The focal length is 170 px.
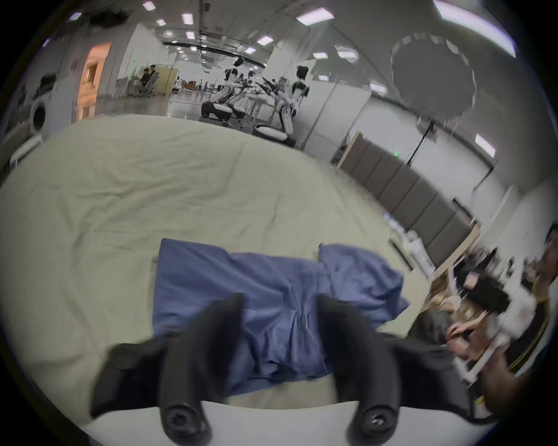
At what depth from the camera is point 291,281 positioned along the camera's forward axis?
22.9 cm

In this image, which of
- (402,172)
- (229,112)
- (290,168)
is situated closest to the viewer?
(290,168)

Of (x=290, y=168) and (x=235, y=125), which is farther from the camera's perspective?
(x=235, y=125)

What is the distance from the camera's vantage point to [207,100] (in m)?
2.88

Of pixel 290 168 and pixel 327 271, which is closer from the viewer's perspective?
pixel 327 271

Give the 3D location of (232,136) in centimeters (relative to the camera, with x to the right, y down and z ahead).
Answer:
(-23.6, -44.5, 74.3)

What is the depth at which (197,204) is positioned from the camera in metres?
0.28

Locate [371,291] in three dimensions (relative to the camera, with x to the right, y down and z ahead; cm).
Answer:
(17.3, 12.7, 26.3)

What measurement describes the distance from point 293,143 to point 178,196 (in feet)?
8.97

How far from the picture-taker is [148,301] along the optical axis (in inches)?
5.20

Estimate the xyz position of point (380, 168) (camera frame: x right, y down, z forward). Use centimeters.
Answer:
(74.8, -40.8, 102.6)

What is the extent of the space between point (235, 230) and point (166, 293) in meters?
0.16

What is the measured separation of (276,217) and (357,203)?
22.62 inches

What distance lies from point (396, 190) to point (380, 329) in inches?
39.82

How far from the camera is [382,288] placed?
266mm

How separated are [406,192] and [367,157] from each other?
427mm

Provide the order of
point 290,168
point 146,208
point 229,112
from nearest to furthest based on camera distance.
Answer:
point 146,208 → point 290,168 → point 229,112

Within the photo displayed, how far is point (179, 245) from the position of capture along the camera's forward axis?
186 millimetres

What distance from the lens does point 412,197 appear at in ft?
2.72

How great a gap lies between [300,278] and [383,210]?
37.98 inches

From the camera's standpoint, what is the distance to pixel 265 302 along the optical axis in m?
0.19

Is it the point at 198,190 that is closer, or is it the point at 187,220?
the point at 187,220

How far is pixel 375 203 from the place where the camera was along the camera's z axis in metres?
0.99
